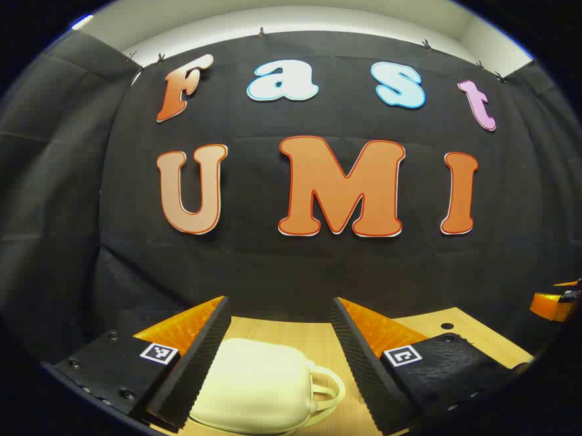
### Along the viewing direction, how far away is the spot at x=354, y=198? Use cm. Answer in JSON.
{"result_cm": 62.2}

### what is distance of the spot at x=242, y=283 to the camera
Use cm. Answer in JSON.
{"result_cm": 72.1}

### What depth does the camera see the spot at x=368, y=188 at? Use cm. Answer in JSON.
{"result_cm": 62.2}

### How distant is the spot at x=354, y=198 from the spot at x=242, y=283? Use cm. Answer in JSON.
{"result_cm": 51.1}

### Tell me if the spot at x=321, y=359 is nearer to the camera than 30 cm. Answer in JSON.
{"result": false}

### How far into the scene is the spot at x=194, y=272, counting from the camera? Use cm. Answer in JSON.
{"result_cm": 73.4}

